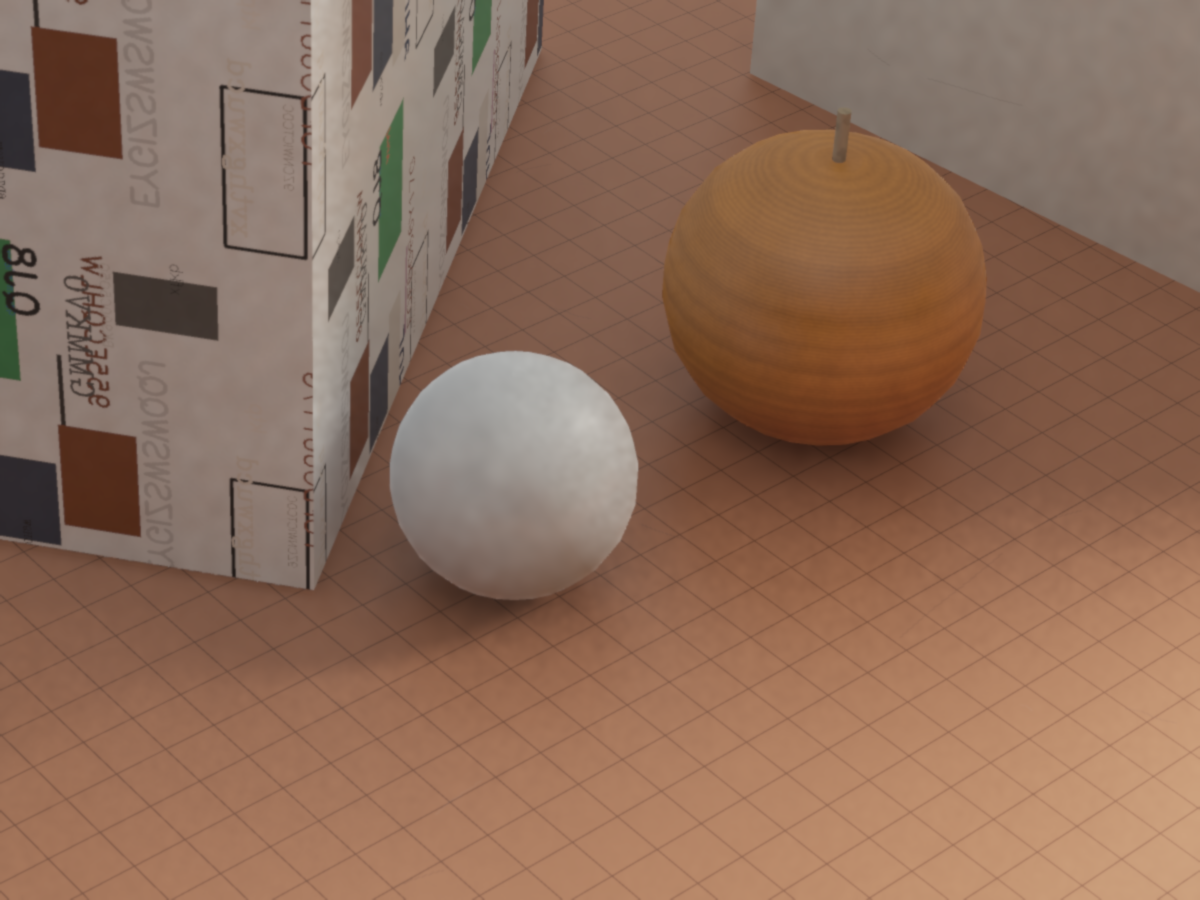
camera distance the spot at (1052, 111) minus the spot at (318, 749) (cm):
13.0
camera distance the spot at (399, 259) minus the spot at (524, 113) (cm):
-10.5
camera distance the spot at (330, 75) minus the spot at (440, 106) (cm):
-9.6
